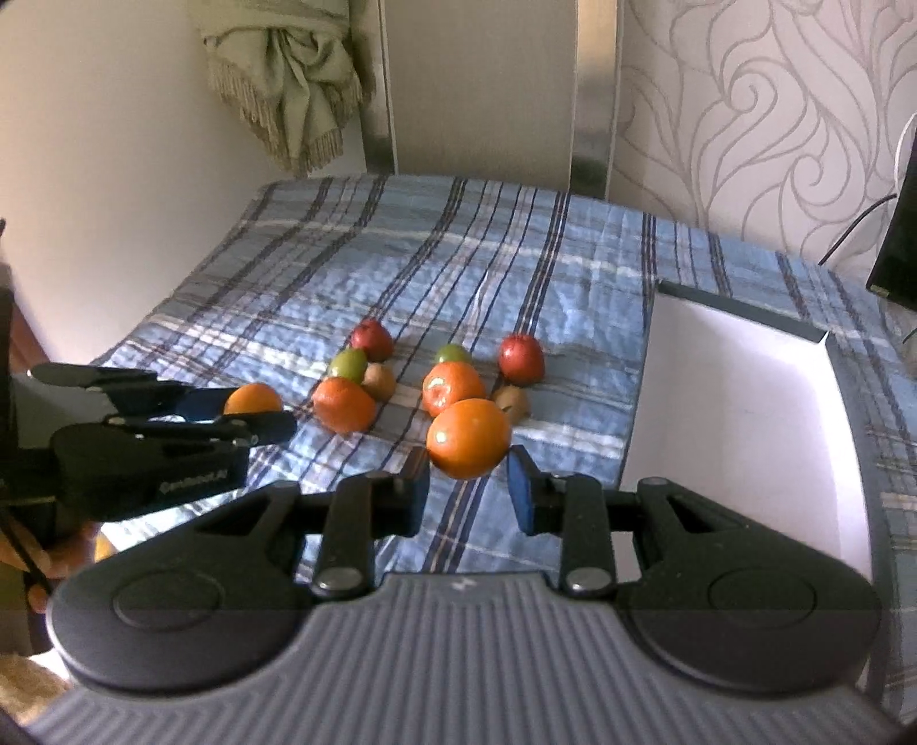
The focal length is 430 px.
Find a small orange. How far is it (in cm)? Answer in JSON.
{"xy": [469, 438], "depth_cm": 13.3}
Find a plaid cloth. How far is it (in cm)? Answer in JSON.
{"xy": [466, 262], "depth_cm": 41.9}
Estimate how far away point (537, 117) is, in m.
0.520
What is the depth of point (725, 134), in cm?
46.6
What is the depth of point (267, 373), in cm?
30.9
